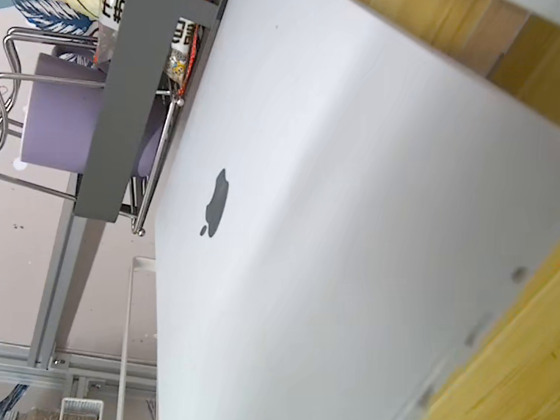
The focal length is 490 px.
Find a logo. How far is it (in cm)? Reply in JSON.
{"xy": [221, 183], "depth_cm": 24.8}
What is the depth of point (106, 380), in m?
0.760
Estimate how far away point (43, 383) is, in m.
0.724
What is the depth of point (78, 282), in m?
0.677
